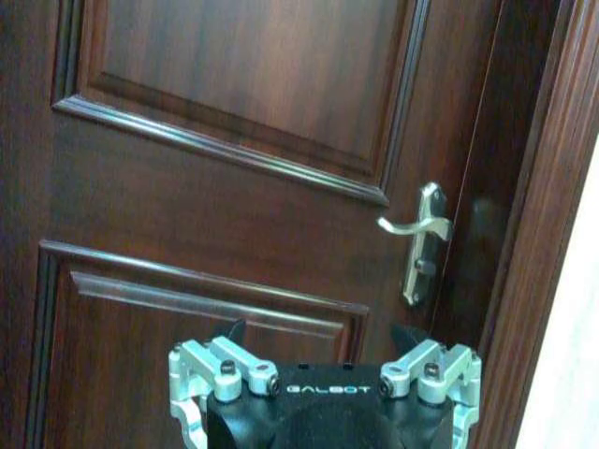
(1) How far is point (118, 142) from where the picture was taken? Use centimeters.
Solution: About 38.0 cm.
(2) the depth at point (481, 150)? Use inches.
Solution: About 17.8 in.
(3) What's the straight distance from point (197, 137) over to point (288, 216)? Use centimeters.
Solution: About 14.4 cm.
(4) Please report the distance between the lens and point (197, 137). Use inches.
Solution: About 15.7 in.
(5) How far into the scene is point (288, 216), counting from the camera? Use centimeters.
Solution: About 43.4 cm.
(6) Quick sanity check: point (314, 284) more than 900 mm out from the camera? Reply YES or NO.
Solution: NO.
